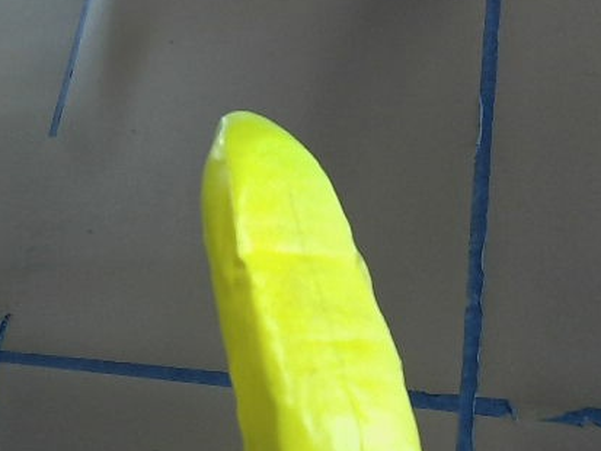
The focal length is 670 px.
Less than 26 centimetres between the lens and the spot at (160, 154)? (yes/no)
no
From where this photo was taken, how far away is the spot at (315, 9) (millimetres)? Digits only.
533
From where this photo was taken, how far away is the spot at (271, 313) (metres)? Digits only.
0.137
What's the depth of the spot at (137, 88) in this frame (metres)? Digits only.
0.597
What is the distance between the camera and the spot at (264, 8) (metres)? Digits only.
0.560
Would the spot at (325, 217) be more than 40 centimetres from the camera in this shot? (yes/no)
no
